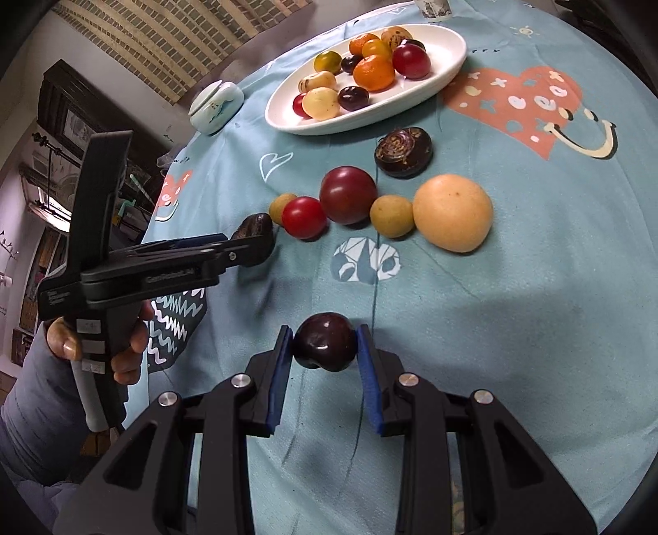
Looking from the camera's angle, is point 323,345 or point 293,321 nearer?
point 323,345

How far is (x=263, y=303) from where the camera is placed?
0.19 metres

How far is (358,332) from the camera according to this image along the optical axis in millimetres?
116

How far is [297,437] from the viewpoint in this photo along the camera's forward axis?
13.1cm

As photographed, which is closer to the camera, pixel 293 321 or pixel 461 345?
pixel 461 345

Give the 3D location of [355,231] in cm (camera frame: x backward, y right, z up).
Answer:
(-17.1, 2.0, 2.5)

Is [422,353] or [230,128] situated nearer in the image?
[422,353]

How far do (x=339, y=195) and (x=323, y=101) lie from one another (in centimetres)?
12.5

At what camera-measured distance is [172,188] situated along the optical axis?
1.438ft

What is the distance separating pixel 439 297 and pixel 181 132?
5.582ft

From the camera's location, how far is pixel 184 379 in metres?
0.21

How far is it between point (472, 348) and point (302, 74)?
392mm

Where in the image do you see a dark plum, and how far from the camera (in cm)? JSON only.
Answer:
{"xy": [323, 341], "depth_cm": 10.7}

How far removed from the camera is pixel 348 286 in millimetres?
159

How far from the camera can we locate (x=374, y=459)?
105mm

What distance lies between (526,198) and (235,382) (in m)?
0.18

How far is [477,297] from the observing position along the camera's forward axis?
0.375 feet

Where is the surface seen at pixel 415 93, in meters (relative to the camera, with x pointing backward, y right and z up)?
(-0.151, 0.069, 0.134)
